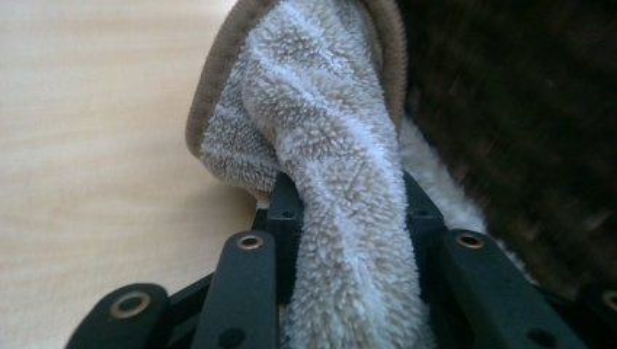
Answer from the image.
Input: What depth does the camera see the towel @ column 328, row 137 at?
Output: 8.7 centimeters
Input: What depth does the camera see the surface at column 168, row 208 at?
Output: 13.1 centimeters
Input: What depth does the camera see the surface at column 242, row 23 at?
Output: 9.6 centimeters
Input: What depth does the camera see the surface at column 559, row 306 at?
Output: 6.5 centimeters
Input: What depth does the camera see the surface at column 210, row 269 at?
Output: 11.9 centimeters
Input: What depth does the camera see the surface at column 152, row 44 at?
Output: 19.7 centimeters
